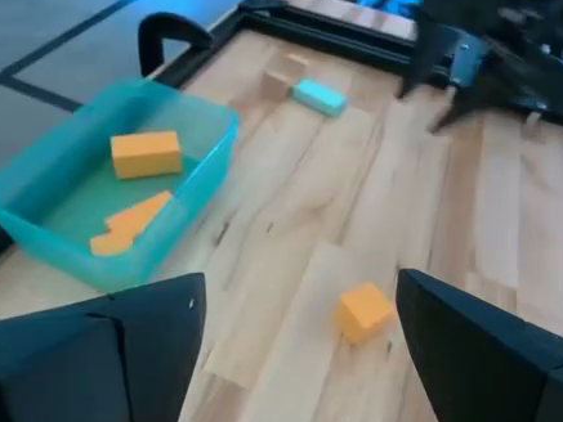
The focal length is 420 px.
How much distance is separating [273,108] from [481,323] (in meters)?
0.450

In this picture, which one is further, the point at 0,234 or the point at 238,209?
the point at 238,209

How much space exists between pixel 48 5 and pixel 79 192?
246.9cm

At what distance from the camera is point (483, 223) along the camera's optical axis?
1.382ft

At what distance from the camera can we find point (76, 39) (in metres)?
2.079

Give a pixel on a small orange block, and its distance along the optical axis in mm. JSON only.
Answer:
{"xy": [363, 309], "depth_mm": 305}

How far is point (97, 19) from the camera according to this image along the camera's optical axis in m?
2.231

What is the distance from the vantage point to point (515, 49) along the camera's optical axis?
306mm

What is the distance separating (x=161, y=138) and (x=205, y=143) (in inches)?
1.64

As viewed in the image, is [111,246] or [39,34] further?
[39,34]

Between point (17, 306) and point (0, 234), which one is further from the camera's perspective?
point (0, 234)

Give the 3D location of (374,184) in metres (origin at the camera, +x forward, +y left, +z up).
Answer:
(0.437, -0.095, 0.027)

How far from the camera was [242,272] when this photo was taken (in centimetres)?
34.5

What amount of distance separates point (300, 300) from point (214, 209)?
0.386 ft

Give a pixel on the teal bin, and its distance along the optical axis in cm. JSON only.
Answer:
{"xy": [104, 175], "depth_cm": 39.1}

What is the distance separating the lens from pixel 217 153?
1.163 feet

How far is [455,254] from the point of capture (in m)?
0.390

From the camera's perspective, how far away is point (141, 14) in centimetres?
232.0

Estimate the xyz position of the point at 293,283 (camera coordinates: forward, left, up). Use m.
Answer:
(0.346, -0.009, -0.060)
